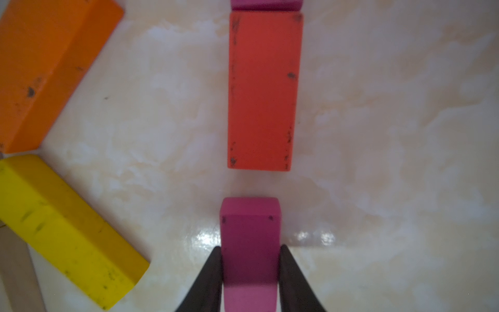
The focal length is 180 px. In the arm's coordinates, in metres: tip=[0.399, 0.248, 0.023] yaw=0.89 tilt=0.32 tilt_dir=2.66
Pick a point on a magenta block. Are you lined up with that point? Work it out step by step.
Magenta block: pixel (250, 216)
Spot straight below the gripper: (248, 256)
Error right in the image ≈ 0.002 m
Error up in the image ≈ 0.026 m
Image right, in the arm's axes = (cos(yaw), sin(yaw)) = (cos(0.89), sin(0.89)) = (0.629, 0.777)
Image up, in the arm's axes = (-sin(yaw), cos(yaw)) = (-0.777, 0.629)
Move = error right × image right + error up × image up = 0.002 × (0.629, 0.777) + 0.026 × (-0.777, 0.629) = (-0.019, 0.018) m
Goal = tip + move = (0.399, 0.248) + (-0.019, 0.018) = (0.380, 0.266) m
Length of the move = √((-0.019)² + 0.018²) = 0.026 m
Lined up (within 0.02 m)? 0.026 ≥ 0.02, so no
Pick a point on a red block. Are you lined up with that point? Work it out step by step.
Red block: pixel (266, 34)
Spot straight below the gripper: (248, 256)
Error right in the image ≈ 0.008 m
Error up in the image ≈ 0.100 m
Image right, in the arm's axes = (cos(yaw), sin(yaw)) = (cos(0.89), sin(0.89)) = (0.629, 0.777)
Image up, in the arm's axes = (-sin(yaw), cos(yaw)) = (-0.777, 0.629)
Move = error right × image right + error up × image up = 0.008 × (0.629, 0.777) + 0.100 × (-0.777, 0.629) = (-0.073, 0.069) m
Goal = tip + move = (0.399, 0.248) + (-0.073, 0.069) = (0.326, 0.317) m
Length of the move = √((-0.073)² + 0.069²) = 0.100 m
Lined up (within 0.02 m)? 0.100 ≥ 0.02, so no
